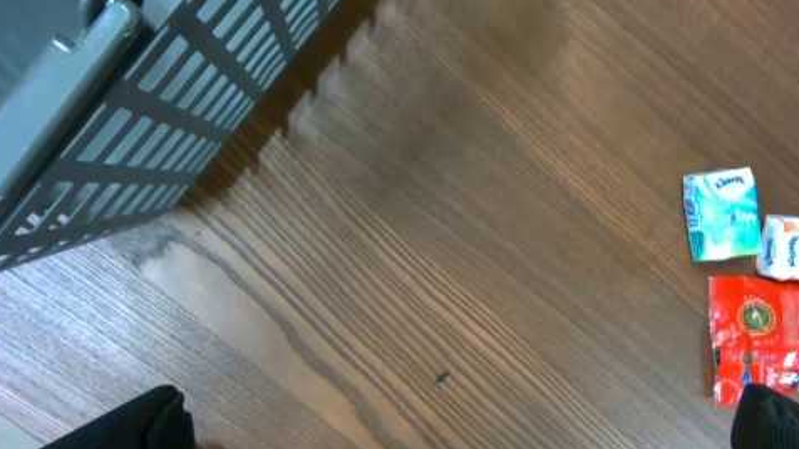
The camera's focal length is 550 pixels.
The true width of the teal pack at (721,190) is 5.5 centimetres.
